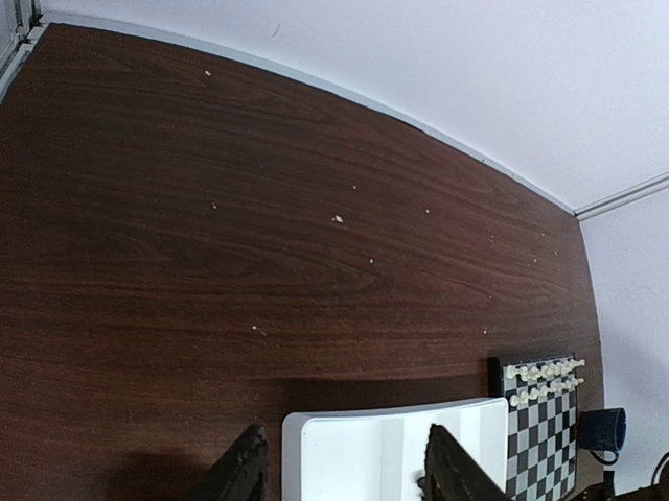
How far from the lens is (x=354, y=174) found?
0.39 metres

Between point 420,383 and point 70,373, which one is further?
point 420,383

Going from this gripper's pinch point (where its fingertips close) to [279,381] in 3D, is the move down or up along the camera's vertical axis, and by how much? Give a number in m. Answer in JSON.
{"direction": "down", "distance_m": 0.048}

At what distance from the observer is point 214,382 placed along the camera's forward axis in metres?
0.25

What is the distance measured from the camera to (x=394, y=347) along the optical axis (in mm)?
352

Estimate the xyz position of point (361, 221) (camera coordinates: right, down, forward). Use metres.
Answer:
(0.019, -0.041, 0.373)

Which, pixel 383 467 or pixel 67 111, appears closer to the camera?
pixel 67 111

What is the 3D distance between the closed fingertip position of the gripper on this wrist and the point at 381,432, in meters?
0.25

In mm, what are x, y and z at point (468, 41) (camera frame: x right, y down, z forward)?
(153, -268, 354)

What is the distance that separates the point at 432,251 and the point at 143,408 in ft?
1.15

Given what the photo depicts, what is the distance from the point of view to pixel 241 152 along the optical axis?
31.8 centimetres

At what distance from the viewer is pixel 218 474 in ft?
0.21

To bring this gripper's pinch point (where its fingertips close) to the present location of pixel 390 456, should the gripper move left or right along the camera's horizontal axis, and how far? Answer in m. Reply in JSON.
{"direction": "right", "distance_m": 0.045}

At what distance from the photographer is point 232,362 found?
0.26 meters

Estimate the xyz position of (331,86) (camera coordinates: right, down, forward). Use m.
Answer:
(-0.015, -0.225, 0.416)

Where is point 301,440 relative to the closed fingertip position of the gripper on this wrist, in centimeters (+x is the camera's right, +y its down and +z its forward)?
(-3.2, 8.0, 14.3)

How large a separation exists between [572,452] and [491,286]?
373mm

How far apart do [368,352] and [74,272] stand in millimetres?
270

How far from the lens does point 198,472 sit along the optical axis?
22.2 cm

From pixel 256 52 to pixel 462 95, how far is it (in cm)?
28.7

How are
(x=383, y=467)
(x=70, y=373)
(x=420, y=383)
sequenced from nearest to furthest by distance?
(x=70, y=373)
(x=383, y=467)
(x=420, y=383)

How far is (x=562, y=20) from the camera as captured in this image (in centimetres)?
30.1

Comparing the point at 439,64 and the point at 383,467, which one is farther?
the point at 439,64

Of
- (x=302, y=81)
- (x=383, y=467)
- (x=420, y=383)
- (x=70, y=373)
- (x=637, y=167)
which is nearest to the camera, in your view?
(x=70, y=373)

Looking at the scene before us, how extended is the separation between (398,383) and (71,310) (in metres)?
0.30

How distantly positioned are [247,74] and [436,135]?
0.975 feet

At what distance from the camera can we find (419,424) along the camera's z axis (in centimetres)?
33.9
